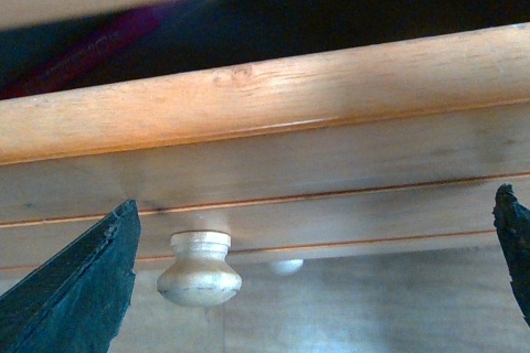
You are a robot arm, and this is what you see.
Question: what in-plane offset gets the end effector aligned with the knob in the wrist cam view
Round it. Don't use digits.
Answer: Left three centimetres, down two centimetres.

Question: is the gripper right of the pink marker
Answer: Yes.

Question: Please estimate how far the pink marker lies ahead of the gripper tips along its pointing axis. Round it. Don't use digits.
Answer: Thirteen centimetres.

Question: Could you estimate how far the knob is from the camera? Round it. Don't use digits.
Answer: Eleven centimetres.

